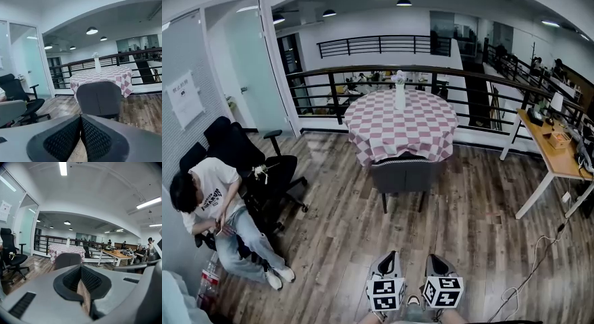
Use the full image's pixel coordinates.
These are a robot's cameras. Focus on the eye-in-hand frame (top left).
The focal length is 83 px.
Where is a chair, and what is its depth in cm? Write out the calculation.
Pixel: (98, 97)
Edge pixels: (76, 97), (120, 101)
Span in pixels = sqrt((120 - 76)**2 + (101 - 97)**2) = 44 px
Real span ~ 40.7 cm
Distance = focal length * real span / span in pixels = 83 * 40.7 / 44 = 76.8 cm
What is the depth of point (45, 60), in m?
2.500
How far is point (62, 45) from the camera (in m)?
6.053
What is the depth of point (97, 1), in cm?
162.9
